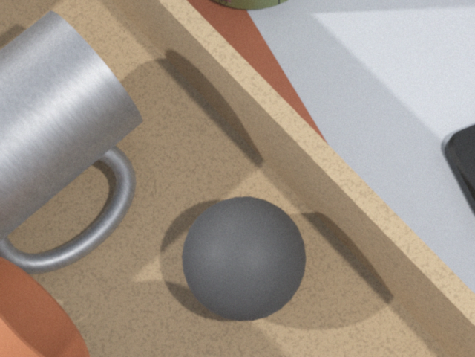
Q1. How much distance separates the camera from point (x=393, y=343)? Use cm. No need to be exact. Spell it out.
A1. Thirty-eight centimetres.

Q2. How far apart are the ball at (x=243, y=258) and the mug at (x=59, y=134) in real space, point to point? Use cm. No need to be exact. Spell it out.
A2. Nine centimetres.

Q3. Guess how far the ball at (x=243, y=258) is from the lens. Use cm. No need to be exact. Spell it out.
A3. Thirty-four centimetres.

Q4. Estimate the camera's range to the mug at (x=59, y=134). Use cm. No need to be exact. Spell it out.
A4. Thirty-four centimetres.

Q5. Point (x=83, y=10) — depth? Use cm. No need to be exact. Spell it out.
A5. Forty-three centimetres.

